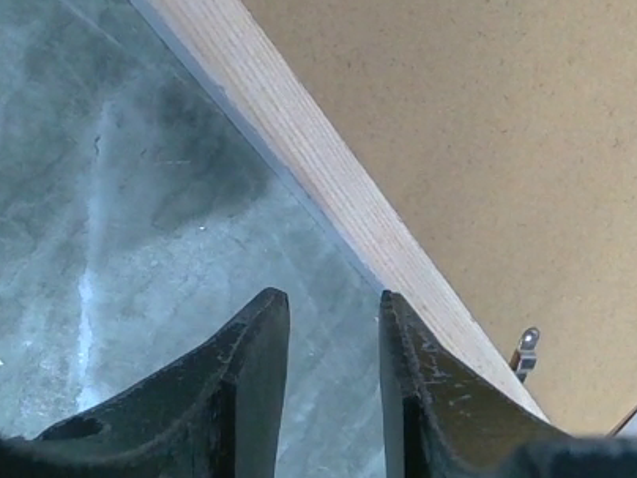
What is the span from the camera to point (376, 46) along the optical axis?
0.164 metres

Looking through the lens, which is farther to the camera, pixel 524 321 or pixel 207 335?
pixel 524 321

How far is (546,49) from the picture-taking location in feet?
0.616

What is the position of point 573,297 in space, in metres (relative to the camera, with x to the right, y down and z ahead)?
(0.090, 0.021, 0.235)

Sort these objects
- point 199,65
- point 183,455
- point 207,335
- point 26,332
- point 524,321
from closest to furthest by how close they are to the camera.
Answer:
1. point 183,455
2. point 199,65
3. point 26,332
4. point 207,335
5. point 524,321

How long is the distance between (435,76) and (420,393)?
0.109 meters

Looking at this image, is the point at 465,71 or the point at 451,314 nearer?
the point at 465,71

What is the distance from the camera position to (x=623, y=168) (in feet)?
0.725

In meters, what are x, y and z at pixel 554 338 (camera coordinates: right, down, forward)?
(0.084, 0.035, 0.239)

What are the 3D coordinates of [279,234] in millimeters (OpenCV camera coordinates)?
(-10, -1, 185)

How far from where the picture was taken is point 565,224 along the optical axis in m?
0.219

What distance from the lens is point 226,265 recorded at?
0.594 ft

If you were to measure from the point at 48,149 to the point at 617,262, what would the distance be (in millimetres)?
190

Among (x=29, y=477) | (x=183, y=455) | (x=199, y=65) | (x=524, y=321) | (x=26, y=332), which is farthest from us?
(x=524, y=321)

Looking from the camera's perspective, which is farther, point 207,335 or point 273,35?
point 207,335

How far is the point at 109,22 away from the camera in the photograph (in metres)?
0.146

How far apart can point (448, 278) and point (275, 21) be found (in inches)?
3.69

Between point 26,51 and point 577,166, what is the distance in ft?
0.521

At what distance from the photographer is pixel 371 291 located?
20.7cm

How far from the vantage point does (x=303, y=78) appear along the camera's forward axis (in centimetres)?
16.0

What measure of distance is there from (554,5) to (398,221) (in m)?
0.075

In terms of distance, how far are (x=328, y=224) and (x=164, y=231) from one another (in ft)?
0.133

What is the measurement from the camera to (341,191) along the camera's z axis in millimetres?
168
